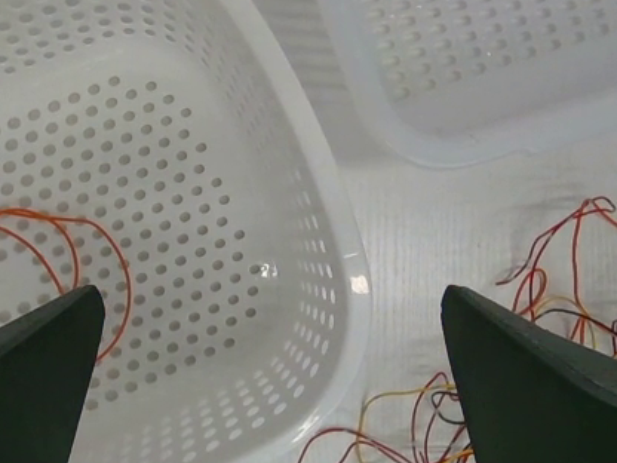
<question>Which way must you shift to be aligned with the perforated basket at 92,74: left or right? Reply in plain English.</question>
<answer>Left, judging by the image.</answer>
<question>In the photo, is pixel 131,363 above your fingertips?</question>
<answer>No.</answer>
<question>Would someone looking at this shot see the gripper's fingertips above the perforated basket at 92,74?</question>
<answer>No.</answer>
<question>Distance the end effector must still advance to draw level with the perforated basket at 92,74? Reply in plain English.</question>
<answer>Around 0.191 metres forward.</answer>
